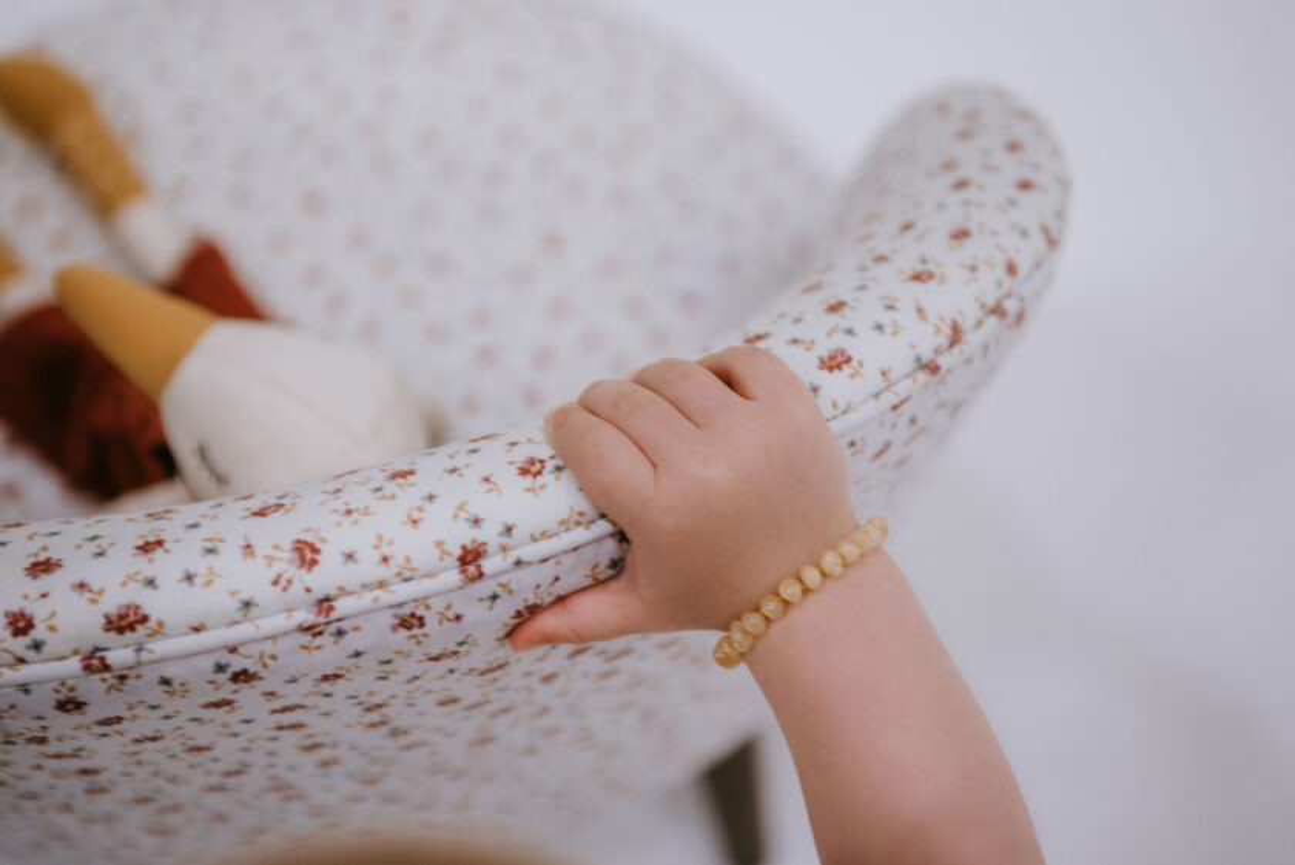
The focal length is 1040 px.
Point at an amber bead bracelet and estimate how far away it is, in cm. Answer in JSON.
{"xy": [797, 589], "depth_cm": 22.1}
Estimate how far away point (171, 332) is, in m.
0.312
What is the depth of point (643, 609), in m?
0.225
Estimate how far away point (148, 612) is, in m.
0.205
